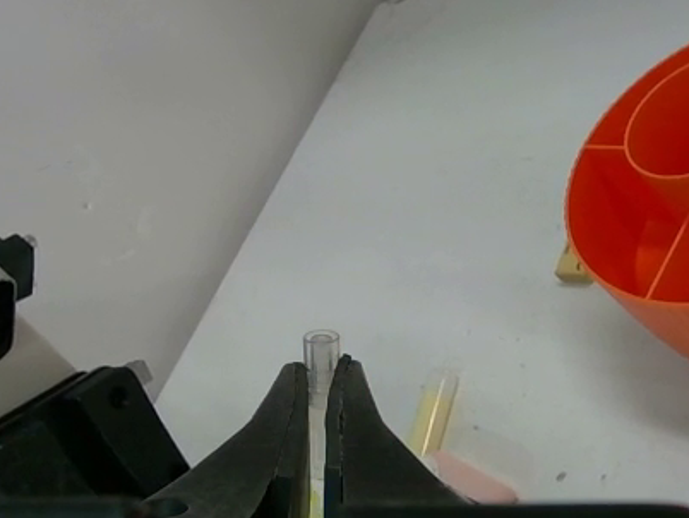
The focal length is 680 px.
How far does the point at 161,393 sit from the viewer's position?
77.4 centimetres

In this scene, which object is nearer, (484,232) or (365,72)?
(484,232)

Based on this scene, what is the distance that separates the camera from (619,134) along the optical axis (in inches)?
12.95

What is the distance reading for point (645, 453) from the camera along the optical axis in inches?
12.99

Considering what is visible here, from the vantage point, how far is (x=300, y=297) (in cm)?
65.8

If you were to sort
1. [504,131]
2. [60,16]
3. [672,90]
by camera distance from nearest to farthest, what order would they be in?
[672,90]
[504,131]
[60,16]

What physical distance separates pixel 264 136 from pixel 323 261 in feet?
0.857

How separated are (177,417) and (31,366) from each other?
510mm

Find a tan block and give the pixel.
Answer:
(575, 268)

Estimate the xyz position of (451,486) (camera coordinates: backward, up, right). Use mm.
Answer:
(-372, -127, 60)

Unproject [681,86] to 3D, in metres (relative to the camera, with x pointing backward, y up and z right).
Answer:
(-0.280, 0.071, 0.139)

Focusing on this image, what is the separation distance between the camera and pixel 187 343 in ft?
2.685

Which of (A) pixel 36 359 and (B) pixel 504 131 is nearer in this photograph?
(A) pixel 36 359

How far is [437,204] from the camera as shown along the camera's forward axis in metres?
0.572

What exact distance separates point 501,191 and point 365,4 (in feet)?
1.648

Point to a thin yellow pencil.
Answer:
(317, 345)

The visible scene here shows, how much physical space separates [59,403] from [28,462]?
0.022m

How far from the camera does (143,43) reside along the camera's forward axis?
77.6 cm

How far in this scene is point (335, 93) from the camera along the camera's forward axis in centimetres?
86.4
